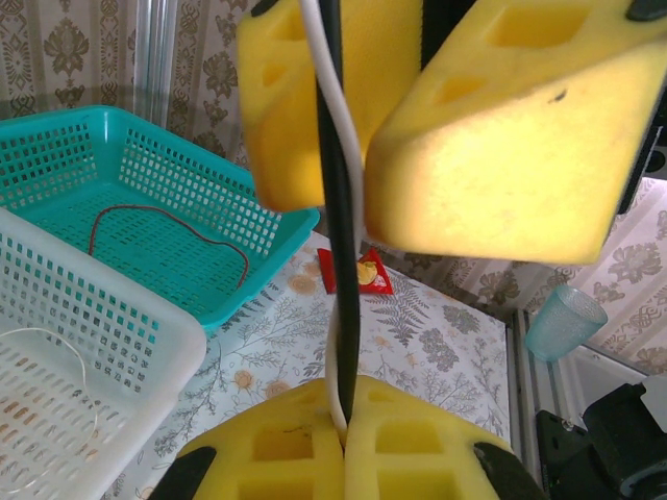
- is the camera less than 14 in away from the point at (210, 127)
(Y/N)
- N
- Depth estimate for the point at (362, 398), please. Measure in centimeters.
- approximately 8 cm
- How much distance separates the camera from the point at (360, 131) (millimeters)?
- approximately 79 mm
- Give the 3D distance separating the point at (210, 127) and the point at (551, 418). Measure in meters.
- approximately 0.68 m
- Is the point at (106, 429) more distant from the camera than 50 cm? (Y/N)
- N
